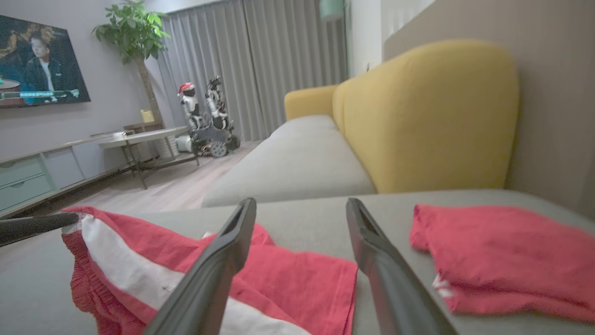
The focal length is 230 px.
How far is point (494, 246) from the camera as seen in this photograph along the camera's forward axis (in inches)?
9.96

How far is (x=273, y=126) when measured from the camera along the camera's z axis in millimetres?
3830

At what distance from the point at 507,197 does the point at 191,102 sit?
3.88m

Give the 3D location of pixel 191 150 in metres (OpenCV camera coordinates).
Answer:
(-1.552, -0.510, 3.333)

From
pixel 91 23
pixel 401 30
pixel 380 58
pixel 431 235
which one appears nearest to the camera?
pixel 431 235

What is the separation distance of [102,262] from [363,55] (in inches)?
102.91

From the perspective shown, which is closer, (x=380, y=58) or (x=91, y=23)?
(x=380, y=58)

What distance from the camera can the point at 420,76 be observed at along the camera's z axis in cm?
51.9

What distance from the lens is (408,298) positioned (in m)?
0.06

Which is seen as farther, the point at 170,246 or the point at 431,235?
the point at 431,235

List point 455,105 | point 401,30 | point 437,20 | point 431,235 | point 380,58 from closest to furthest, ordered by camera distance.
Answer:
point 431,235 → point 455,105 → point 437,20 → point 401,30 → point 380,58

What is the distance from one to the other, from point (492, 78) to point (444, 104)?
11.5 cm

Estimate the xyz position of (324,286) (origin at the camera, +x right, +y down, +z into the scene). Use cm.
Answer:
(2.9, 11.0, 25.1)

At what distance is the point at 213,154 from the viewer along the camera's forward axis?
295.5 cm

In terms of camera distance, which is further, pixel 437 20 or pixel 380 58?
pixel 380 58

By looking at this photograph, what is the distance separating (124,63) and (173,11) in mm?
1146

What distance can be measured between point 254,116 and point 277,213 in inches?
142.31

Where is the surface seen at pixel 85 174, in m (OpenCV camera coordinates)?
(-1.941, -0.103, 2.032)

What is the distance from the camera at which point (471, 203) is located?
430 millimetres

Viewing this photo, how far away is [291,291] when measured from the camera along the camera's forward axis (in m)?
0.25

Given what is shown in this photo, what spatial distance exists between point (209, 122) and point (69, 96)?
4.595 ft

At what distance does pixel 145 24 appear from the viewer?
2.70 m

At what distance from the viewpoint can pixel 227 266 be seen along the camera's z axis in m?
0.08
